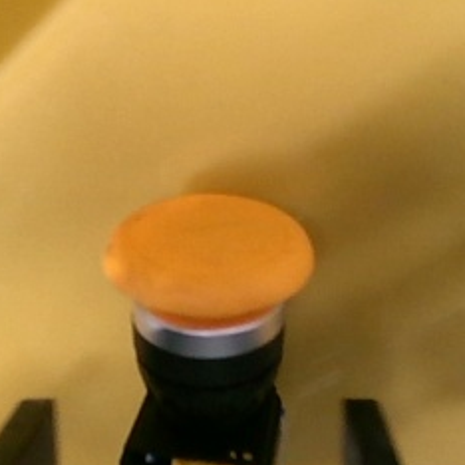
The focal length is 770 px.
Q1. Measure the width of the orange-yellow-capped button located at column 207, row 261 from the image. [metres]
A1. 0.036 m

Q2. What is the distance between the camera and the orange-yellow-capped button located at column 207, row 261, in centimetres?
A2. 13.1 cm

